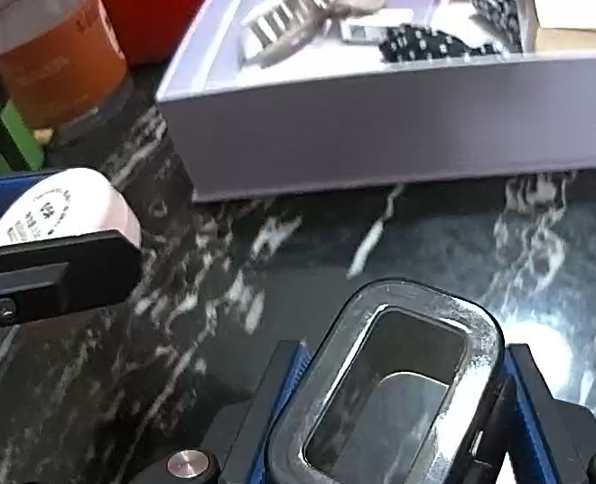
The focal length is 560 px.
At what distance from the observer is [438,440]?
0.258 ft

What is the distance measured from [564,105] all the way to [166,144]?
0.206 meters

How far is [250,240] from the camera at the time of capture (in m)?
0.239

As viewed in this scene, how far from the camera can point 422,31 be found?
0.273 m

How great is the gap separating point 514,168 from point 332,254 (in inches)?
3.43

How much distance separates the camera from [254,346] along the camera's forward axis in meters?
0.205

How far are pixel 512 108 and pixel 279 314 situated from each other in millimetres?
122

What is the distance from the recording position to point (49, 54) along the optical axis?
0.283m

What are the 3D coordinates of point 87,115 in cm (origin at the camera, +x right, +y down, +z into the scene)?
(-13.2, -7.4, 31.8)

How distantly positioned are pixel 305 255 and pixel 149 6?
21.3 cm

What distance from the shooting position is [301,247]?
23.0 centimetres

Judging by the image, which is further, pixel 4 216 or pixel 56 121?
pixel 56 121

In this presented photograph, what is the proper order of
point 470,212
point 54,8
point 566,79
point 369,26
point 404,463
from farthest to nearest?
point 369,26 → point 54,8 → point 470,212 → point 566,79 → point 404,463

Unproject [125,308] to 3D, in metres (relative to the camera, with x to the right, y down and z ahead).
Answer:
(-0.075, 0.029, 0.231)

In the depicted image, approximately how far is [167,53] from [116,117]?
0.061m

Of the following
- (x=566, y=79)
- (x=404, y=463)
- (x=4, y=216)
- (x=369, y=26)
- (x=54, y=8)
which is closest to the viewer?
(x=404, y=463)

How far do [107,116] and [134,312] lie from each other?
155 millimetres

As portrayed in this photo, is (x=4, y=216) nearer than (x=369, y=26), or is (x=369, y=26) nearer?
(x=4, y=216)

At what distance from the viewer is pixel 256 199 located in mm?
255

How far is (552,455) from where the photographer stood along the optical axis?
75 mm

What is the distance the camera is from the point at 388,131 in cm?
22.0

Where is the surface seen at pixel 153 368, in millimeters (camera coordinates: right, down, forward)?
(-57, 49, 209)

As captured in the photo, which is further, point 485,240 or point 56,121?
point 56,121
